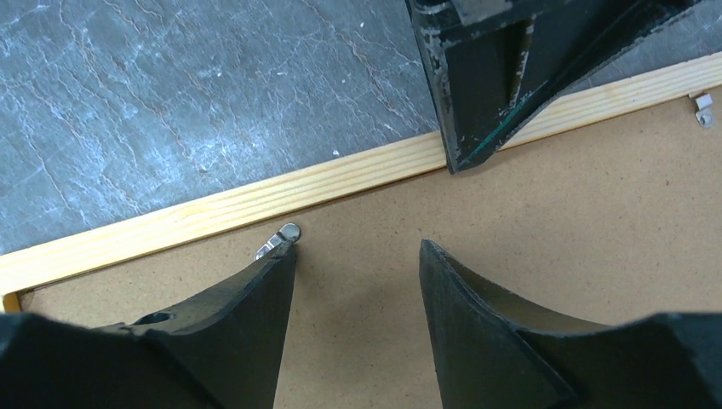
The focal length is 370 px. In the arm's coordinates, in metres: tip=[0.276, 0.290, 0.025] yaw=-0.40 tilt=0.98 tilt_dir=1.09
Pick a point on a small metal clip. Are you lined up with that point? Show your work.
Small metal clip: pixel (702, 100)
Going straight down, the gripper lands at: (354, 247)
Gap right in the image: about 0.167 m
Gap up in the image: about 0.070 m
Image right, in the arm's axes = (cos(yaw), sin(yaw)) = (cos(-0.40), sin(-0.40)) = (0.921, -0.389)
Image up, in the arm's axes = (-sin(yaw), cos(yaw)) = (0.389, 0.921)
Move = gap right * image right + gap up * image up = 0.167 * (0.921, -0.389) + 0.070 * (0.389, 0.921) = (0.181, 0.000) m
Target = tip + move = (0.276, 0.290) + (0.181, 0.000) = (0.457, 0.290) m
Length of the move = sqrt(0.181^2 + 0.000^2) = 0.181 m
Lined up (within 0.02 m)? 0.181 >= 0.02, so no
